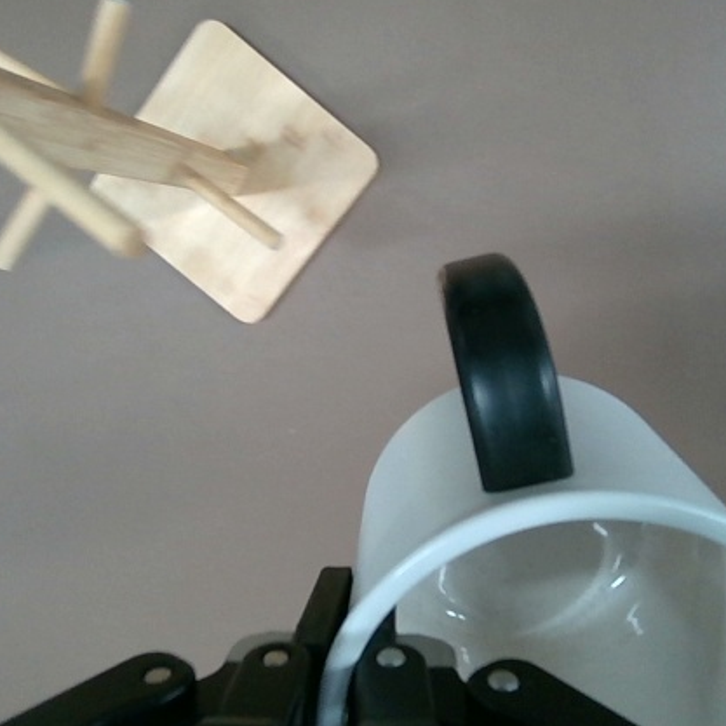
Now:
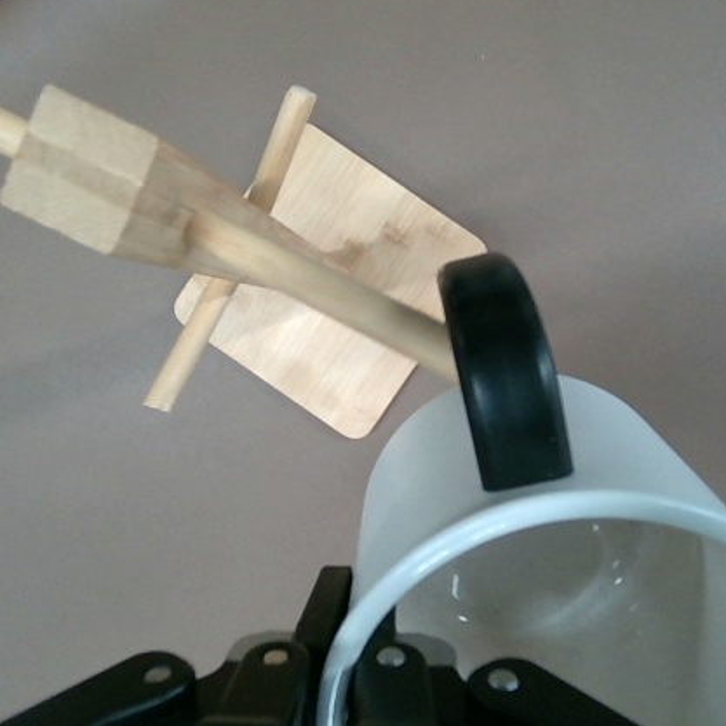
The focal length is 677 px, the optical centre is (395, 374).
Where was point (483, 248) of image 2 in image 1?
[373, 157]
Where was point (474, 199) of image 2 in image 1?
[371, 108]
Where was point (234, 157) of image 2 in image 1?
[150, 48]
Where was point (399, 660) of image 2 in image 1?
on the gripper
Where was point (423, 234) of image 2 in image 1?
[319, 138]
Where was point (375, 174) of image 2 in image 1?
[277, 77]
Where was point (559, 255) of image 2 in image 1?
[446, 169]
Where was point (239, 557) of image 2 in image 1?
[143, 420]
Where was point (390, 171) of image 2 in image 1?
[295, 74]
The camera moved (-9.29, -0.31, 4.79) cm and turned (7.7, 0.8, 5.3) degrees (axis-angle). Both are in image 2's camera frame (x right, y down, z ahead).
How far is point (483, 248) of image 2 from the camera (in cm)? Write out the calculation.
Same point in image 1: (373, 157)
Lens distortion: small
Corrected for the turn = (373, 157) rotated by (-7.7, -0.8, -5.3) degrees = (349, 257)
Disparity in x = 349 - 483 = -134 px
Pixels from centre = 349 - 395 = -46 px
Depth = (focal length * move right - pixels from centre * move ahead) / disparity = (677 * (-9.29) - (-46) * 4.79) / (-134) = (-6289.33 - (-220.34)) / (-134) = -6068.99 / (-134) = 45.3 cm
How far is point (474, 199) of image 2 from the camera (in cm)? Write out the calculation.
Same point in image 1: (371, 108)
Lens distortion: small
Corrected for the turn = (371, 108) rotated by (-7.7, -0.8, -5.3) degrees = (343, 212)
Disparity in x = 343 - 474 = -131 px
Pixels from centre = 343 - 395 = -52 px
Depth = (focal length * move right - pixels from centre * move ahead) / disparity = (677 * (-9.29) - (-52) * 4.79) / (-131) = (-6289.33 - (-249.08)) / (-131) = -6040.25 / (-131) = 46.1 cm
